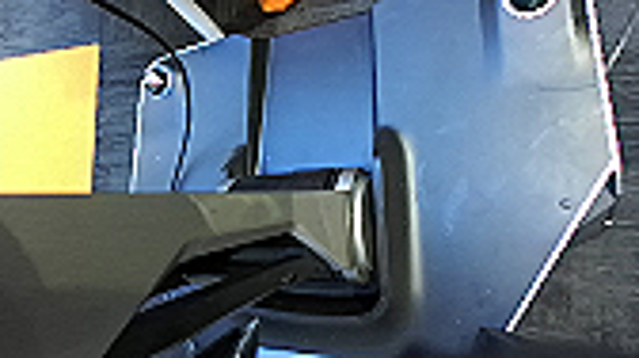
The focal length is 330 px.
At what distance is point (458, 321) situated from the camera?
13.97 inches

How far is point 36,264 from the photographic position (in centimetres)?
10.0

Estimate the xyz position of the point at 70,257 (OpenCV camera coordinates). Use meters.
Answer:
(-0.079, 0.025, 0.108)

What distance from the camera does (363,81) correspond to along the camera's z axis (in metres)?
0.473

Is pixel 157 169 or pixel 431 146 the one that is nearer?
pixel 431 146

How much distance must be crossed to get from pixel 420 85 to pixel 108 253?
0.381 m

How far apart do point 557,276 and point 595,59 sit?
1.272ft

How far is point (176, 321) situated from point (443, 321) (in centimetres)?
30.3

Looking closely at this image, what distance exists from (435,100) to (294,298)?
309 mm

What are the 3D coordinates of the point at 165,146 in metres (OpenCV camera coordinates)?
(-0.241, -0.059, 0.551)

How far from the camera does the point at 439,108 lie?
0.393 meters

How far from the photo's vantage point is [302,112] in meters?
0.497

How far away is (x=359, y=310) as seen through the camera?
386 mm

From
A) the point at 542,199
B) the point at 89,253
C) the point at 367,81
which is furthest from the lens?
the point at 367,81

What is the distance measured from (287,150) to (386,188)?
6.52 inches

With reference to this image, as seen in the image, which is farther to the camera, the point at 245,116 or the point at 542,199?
the point at 245,116

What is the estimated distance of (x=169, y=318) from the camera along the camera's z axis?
15.6 cm

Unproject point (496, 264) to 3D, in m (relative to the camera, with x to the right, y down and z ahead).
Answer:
(0.196, 0.087, 0.348)

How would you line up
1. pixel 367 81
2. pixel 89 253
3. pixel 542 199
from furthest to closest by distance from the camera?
1. pixel 367 81
2. pixel 542 199
3. pixel 89 253

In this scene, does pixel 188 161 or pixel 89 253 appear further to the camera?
pixel 188 161

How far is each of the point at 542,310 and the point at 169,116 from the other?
2.362 ft

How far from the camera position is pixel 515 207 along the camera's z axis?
1.145ft

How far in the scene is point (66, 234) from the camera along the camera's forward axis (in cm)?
10.8
